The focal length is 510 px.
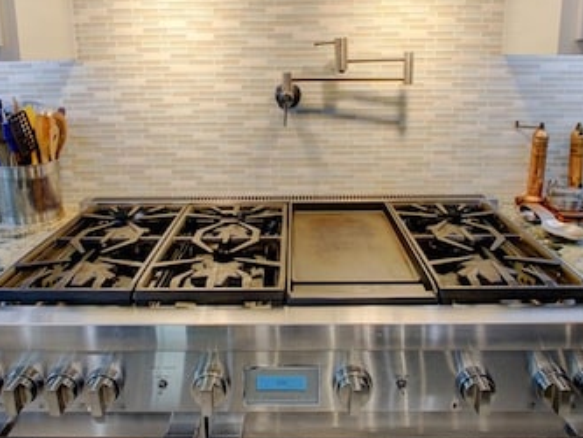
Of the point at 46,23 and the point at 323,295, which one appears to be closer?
the point at 323,295

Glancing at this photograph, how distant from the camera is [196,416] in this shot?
1.01 metres

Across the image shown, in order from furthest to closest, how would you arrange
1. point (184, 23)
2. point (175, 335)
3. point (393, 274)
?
point (184, 23) → point (393, 274) → point (175, 335)

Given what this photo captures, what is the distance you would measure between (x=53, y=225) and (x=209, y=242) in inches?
19.0

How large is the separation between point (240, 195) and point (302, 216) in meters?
0.22

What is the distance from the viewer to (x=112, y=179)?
1.56m

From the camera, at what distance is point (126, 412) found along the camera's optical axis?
101 centimetres

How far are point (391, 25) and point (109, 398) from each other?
115cm

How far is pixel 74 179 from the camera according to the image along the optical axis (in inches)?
61.4

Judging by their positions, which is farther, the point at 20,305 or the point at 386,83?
the point at 386,83

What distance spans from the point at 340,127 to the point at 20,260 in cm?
91

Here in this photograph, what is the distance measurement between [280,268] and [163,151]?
25.7 inches

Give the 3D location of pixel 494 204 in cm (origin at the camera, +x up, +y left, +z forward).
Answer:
(5, -59, 149)

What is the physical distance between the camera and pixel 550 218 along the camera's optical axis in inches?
53.4

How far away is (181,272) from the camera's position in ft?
3.63

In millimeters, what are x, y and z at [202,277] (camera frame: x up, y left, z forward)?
(-116, 186, 1070)

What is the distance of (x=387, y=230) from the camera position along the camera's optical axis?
4.44 feet

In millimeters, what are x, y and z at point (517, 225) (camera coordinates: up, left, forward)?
(-10, -599, 1371)

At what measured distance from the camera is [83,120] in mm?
1493

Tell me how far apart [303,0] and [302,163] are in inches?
18.8

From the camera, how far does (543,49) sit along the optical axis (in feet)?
3.87

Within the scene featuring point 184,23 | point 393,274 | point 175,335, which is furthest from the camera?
point 184,23
